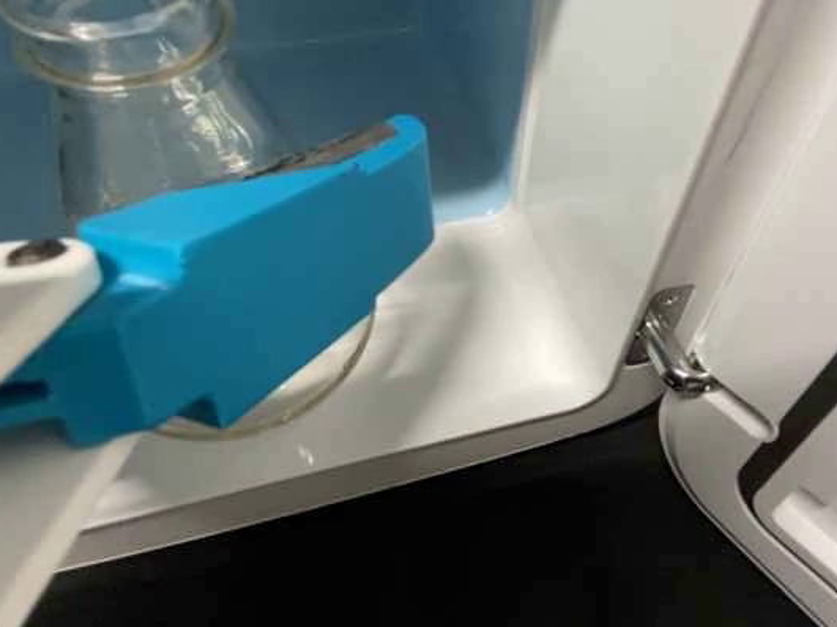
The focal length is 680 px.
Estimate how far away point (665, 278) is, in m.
0.16
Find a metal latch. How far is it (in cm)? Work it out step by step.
Position in the image: (656, 344)
Edge pixels: (652, 299), (676, 390)
Apparent span = sqrt((676 - 652)^2 + (390 - 299)^2) = 94 px
Real span ≈ 2.3 cm
Distance from the camera = focal length * real span / apparent span = 680 * 2.3 / 94 = 16.6 cm
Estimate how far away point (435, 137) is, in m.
0.26
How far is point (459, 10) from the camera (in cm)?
24.8
